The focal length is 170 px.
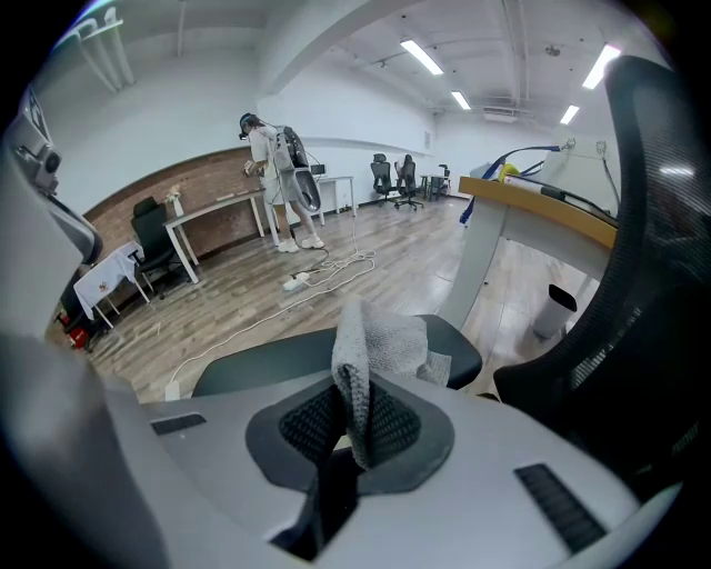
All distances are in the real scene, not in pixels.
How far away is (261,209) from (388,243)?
204.1 cm

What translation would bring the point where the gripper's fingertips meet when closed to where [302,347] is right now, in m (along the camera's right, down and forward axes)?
(-0.039, -0.001, 0.028)

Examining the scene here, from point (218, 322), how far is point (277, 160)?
1.453 metres

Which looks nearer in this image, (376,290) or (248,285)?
(376,290)

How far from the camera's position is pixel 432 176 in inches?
156.87

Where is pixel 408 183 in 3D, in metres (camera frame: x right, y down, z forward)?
(1.075, -2.144, 3.094)

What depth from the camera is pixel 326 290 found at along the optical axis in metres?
1.248

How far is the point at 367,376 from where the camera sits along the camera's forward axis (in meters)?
0.081

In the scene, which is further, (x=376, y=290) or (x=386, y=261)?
(x=386, y=261)

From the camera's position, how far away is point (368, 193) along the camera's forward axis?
3727 millimetres

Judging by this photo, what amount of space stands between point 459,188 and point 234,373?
1.084 feet

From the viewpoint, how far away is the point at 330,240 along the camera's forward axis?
2.072 metres

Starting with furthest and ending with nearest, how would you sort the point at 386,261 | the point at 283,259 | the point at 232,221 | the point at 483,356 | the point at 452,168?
the point at 452,168
the point at 232,221
the point at 283,259
the point at 386,261
the point at 483,356

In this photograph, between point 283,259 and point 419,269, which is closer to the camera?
point 419,269

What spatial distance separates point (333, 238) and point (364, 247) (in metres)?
0.519

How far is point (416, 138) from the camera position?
376.5 cm

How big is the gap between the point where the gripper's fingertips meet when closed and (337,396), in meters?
0.023

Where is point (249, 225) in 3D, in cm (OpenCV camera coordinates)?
(-168.6, -96.8, 228.3)

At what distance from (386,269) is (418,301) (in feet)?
1.516

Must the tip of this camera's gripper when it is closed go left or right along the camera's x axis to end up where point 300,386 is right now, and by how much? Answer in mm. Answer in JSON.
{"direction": "left", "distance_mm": 23}

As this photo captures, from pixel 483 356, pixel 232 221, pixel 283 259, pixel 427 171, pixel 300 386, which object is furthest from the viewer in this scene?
pixel 427 171

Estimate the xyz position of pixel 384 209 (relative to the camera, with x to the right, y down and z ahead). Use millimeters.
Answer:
(620, -1696, 3462)

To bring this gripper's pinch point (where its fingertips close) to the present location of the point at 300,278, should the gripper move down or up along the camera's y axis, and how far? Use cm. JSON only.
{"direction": "up", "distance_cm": 12.1}

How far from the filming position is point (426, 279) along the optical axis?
4.189ft

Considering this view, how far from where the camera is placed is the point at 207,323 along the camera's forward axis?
1002 millimetres

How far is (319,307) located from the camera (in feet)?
3.626

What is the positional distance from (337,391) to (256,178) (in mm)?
2988
